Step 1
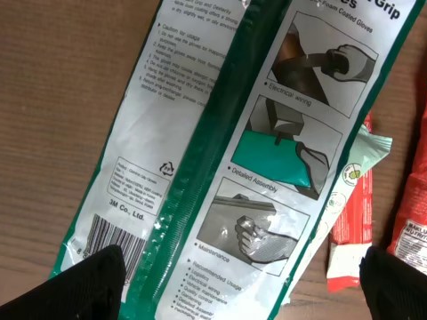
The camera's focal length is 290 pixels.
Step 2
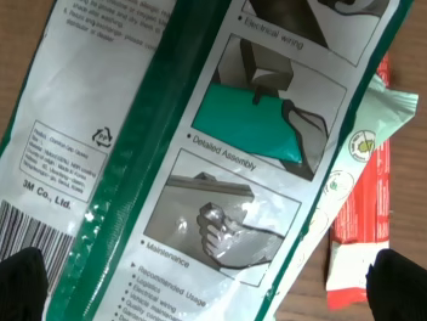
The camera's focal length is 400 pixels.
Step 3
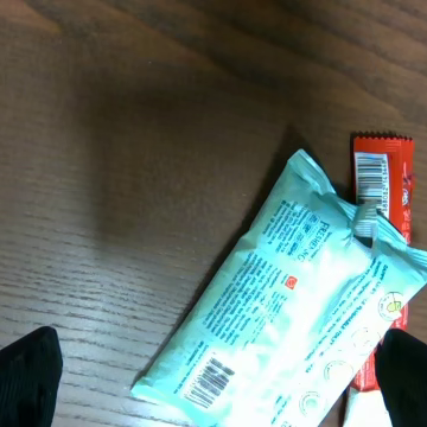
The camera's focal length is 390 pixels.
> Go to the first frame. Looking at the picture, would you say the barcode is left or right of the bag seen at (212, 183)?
left
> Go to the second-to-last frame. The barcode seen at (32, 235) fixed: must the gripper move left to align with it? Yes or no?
yes
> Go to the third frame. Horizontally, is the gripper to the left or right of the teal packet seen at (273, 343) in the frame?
left
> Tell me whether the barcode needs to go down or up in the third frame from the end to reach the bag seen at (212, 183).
up
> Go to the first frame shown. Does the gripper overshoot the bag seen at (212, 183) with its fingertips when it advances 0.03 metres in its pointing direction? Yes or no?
no
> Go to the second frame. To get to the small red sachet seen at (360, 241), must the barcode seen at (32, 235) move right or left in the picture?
right
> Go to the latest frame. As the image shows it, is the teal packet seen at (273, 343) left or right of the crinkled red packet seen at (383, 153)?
left
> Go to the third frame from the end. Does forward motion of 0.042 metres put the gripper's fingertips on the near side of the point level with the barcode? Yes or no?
yes
